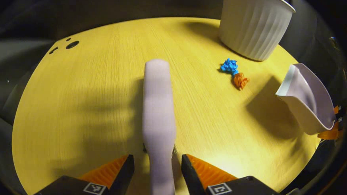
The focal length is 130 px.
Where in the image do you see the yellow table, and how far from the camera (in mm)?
(83, 105), 179 mm

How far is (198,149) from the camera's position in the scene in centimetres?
15.9

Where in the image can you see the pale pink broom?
[158, 113]

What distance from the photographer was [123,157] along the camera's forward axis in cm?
12.0

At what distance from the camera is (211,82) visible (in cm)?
23.1

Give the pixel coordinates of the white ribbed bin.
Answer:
(254,22)

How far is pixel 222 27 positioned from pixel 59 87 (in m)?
0.45

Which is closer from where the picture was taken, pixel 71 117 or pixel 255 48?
pixel 71 117

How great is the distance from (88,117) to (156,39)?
27.5cm

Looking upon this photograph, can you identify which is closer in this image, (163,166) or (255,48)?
(163,166)

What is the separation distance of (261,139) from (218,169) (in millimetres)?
128

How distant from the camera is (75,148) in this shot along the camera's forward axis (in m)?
0.14

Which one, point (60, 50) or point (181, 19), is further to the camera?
point (181, 19)

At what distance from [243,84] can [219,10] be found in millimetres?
487

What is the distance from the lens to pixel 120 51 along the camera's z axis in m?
0.27

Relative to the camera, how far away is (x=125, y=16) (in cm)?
35.7

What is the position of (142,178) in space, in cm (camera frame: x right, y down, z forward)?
(-3.6, 11.9, 12.8)

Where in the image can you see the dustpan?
[305,99]

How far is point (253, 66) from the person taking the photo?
0.929 feet

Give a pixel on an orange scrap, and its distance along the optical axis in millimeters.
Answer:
[240, 80], 218 millimeters

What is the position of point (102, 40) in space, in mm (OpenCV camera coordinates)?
(-204, -192, 297)

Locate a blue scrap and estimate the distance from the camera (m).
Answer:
(230, 66), 0.234 m

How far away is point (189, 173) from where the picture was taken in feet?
0.35
